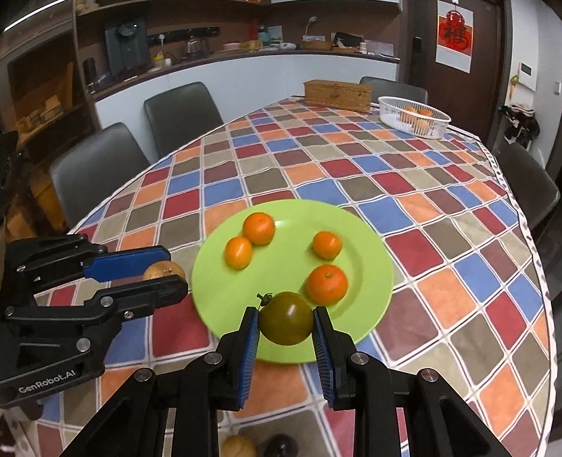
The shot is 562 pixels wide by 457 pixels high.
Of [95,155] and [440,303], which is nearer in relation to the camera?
[440,303]

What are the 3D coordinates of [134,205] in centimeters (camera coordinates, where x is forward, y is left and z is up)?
(40.3, 28.8, 5.0)

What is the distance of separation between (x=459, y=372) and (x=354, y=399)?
20.2cm

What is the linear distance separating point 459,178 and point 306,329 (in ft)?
1.740

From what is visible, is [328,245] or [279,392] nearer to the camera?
[279,392]

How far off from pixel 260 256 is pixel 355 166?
0.286m

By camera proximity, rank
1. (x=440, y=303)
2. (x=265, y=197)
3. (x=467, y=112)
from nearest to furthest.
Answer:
1. (x=440, y=303)
2. (x=265, y=197)
3. (x=467, y=112)

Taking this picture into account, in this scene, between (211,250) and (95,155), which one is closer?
(211,250)

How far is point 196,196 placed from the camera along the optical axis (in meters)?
0.399

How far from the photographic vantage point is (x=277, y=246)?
0.290 metres

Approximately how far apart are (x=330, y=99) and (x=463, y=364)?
89.2 cm

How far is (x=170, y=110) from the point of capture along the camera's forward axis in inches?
36.08

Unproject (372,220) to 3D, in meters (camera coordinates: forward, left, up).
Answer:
(0.323, -0.131, 0.012)

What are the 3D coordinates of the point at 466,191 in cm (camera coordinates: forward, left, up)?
(38.5, -38.5, 8.8)

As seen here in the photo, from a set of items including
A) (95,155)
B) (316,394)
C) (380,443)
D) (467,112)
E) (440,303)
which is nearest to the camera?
(380,443)

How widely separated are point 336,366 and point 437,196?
16.39 inches

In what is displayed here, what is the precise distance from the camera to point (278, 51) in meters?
1.523

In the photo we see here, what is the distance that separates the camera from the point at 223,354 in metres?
0.077

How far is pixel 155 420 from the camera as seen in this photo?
0.046 metres

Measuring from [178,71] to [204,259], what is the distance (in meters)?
1.148

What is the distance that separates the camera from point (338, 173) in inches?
16.78

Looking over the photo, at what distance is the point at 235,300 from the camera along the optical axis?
9.18 inches

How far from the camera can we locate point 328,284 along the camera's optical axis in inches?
8.33
